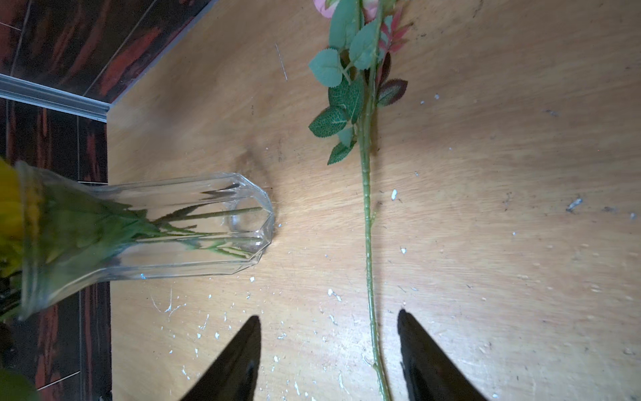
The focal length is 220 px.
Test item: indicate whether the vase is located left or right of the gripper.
left
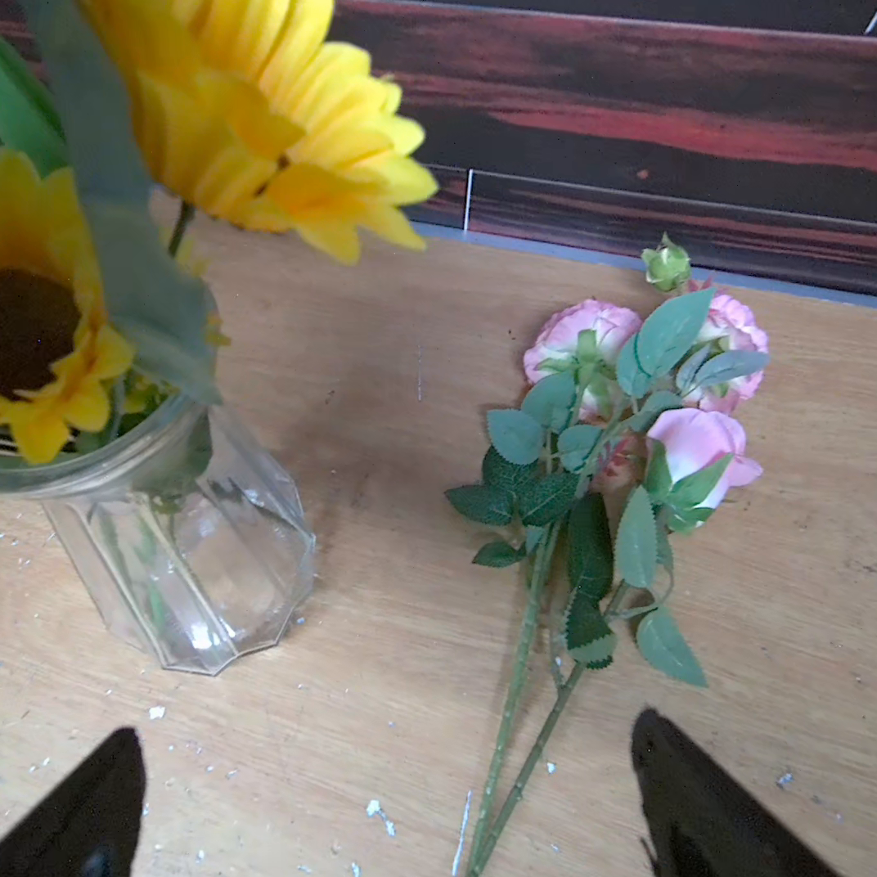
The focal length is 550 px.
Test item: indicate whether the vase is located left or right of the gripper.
left
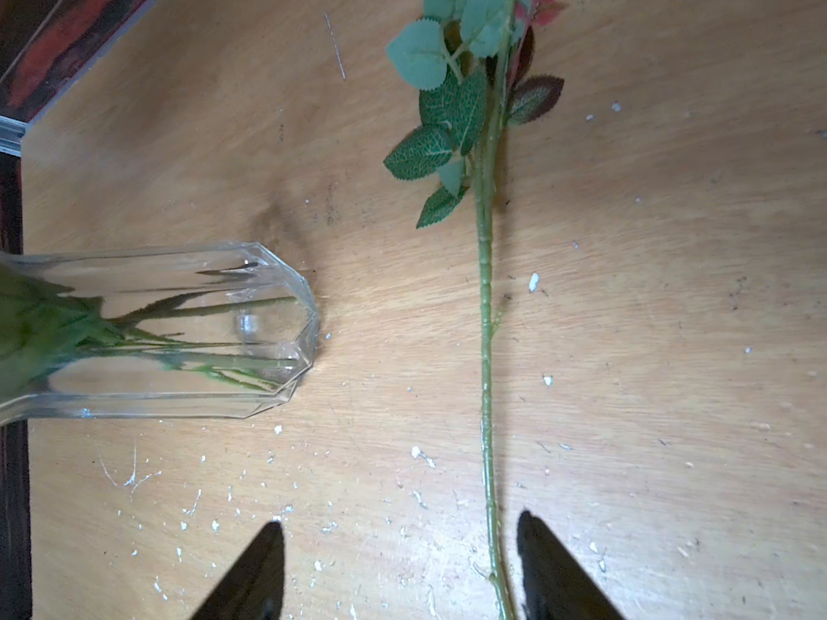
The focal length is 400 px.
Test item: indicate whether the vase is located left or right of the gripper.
left
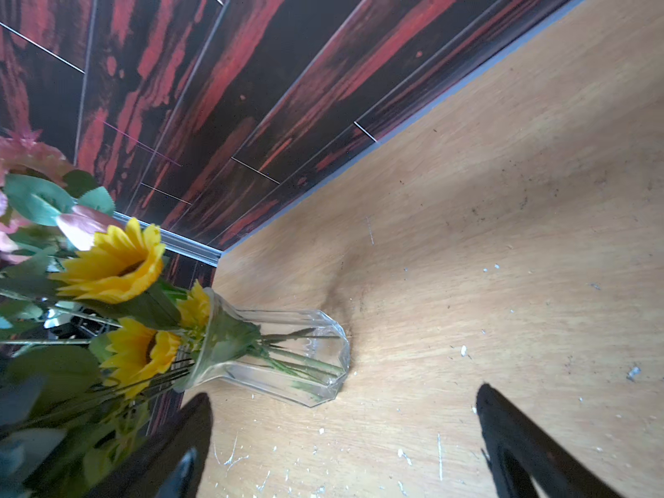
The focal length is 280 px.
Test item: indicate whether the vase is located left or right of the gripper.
left
